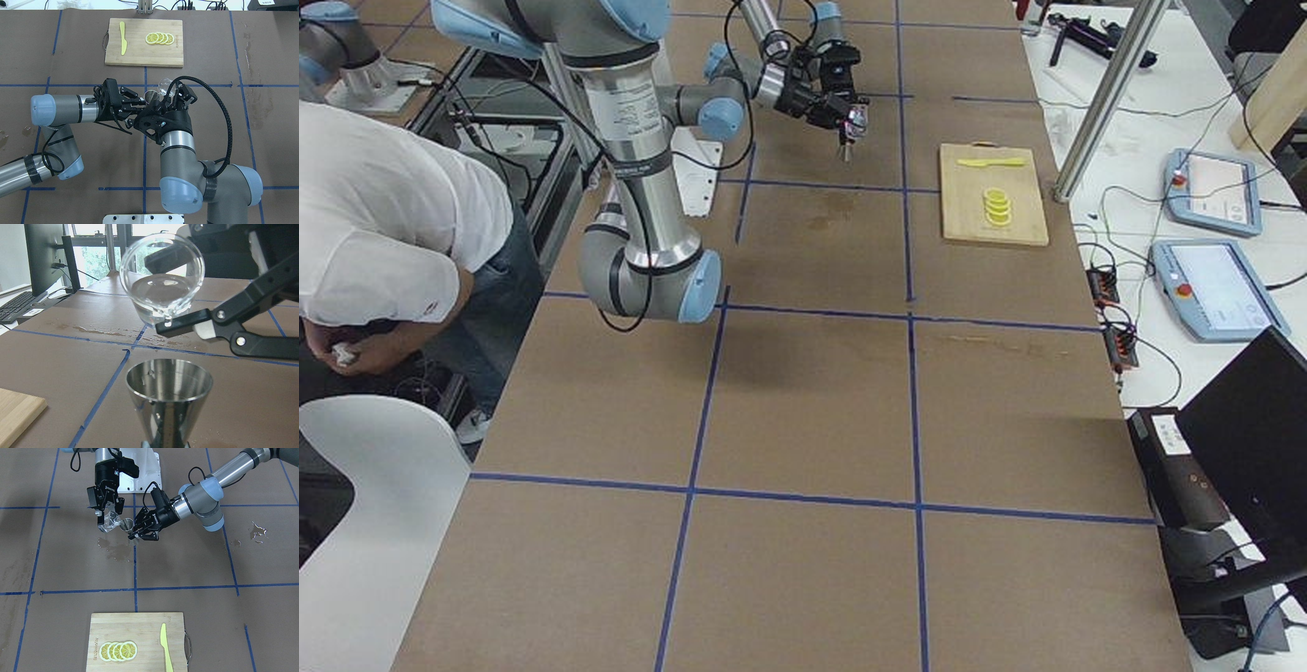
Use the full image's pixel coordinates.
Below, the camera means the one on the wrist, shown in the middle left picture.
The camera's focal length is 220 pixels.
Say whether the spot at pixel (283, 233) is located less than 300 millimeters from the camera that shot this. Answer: Yes.
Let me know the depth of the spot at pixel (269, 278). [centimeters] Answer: Somewhere near 12.0 centimeters.
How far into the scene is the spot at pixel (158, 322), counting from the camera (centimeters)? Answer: About 15.7 centimeters.
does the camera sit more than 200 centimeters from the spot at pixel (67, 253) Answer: No.
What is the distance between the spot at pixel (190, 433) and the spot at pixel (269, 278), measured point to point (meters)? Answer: Roughly 0.124 meters.
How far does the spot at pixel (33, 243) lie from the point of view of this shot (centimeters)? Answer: 78.5 centimeters from the camera.
